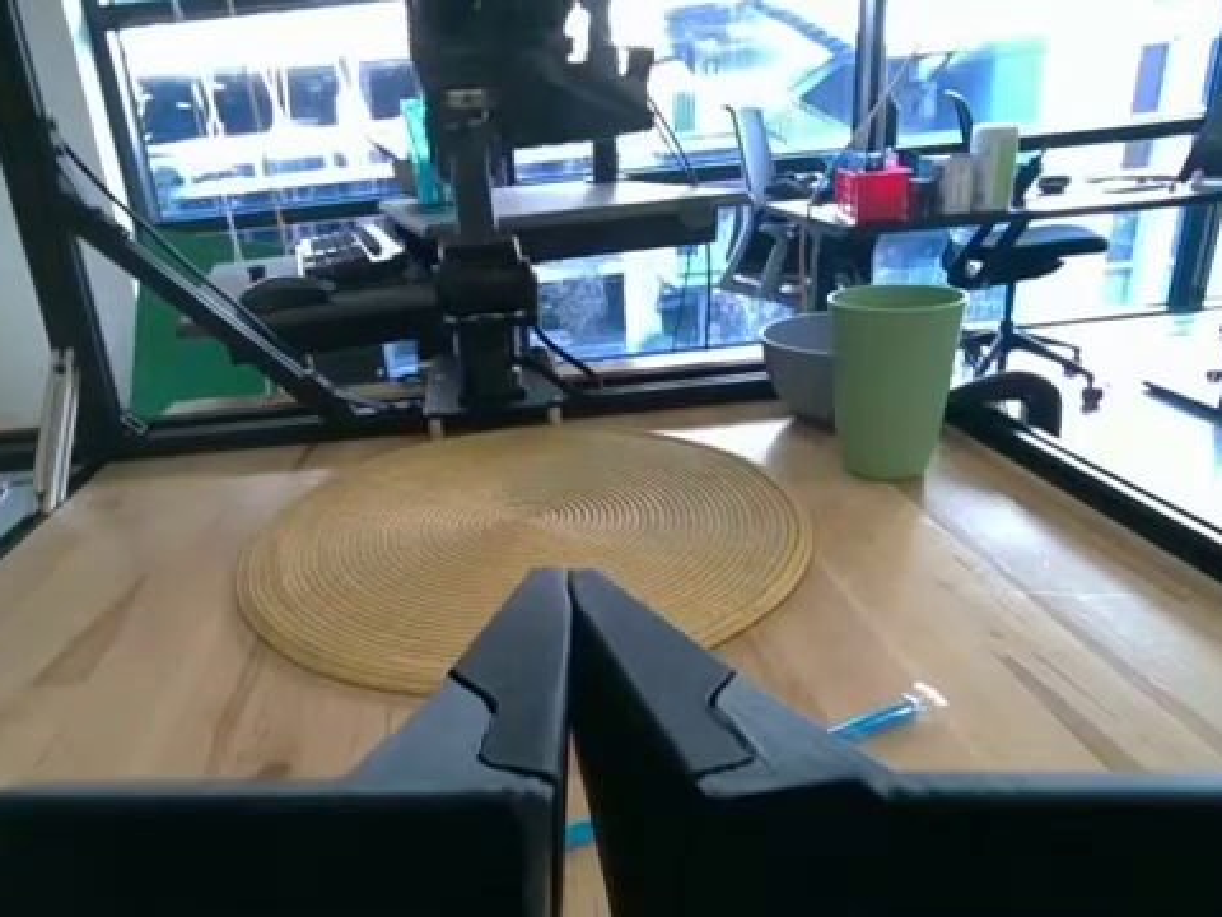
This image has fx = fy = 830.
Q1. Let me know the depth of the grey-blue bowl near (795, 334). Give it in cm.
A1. About 71.2 cm.

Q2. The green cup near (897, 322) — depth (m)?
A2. I'd estimate 0.522 m.

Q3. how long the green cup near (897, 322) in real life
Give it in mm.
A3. Roughly 137 mm at its longest.

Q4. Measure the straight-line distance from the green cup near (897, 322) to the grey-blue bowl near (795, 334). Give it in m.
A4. The distance is about 0.191 m.

